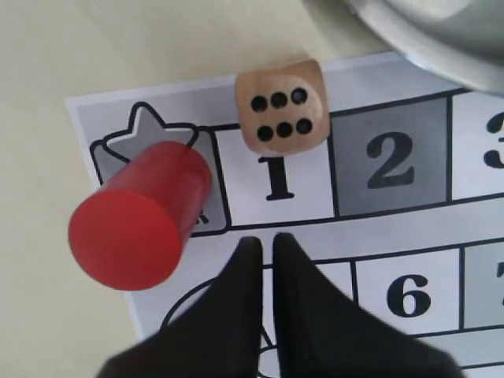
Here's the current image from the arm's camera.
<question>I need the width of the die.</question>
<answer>approx. 3 centimetres</answer>
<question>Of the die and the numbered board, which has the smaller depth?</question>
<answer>the die</answer>
